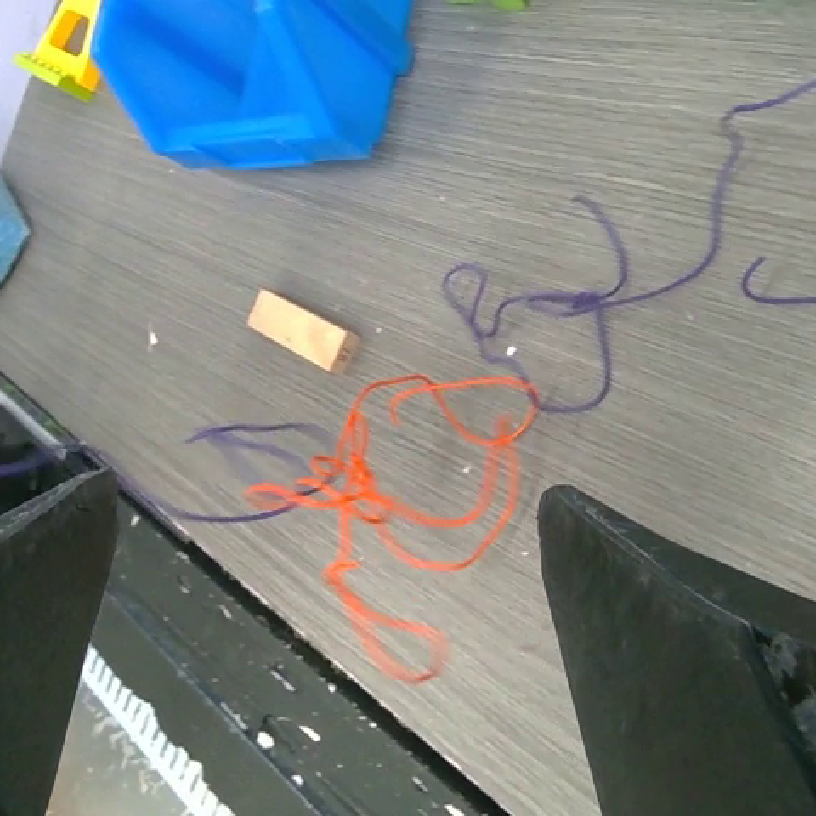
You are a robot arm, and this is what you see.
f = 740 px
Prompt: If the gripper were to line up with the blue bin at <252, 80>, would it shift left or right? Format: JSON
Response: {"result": "left"}

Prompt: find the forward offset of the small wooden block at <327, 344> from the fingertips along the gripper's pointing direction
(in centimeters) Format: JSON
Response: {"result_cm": 20.9}

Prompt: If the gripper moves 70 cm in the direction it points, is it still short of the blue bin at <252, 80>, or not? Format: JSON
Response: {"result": false}

